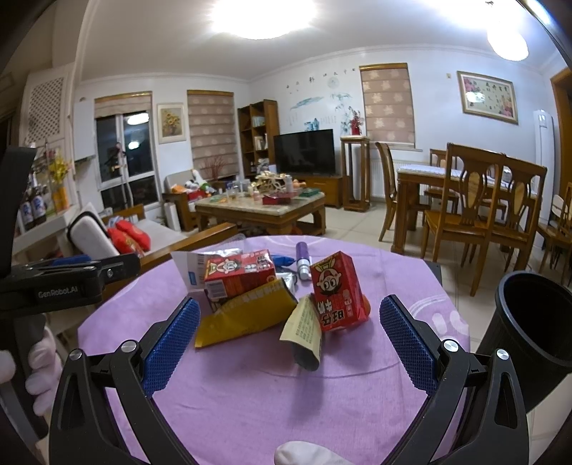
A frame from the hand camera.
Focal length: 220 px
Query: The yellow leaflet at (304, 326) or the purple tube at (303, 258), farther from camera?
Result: purple tube
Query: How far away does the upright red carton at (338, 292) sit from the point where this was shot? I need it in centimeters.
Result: 20.4
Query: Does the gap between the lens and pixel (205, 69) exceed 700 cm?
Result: no
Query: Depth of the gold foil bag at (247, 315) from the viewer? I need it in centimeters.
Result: 22.3
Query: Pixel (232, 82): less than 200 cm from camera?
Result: no
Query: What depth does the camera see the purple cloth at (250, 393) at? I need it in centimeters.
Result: 16.8
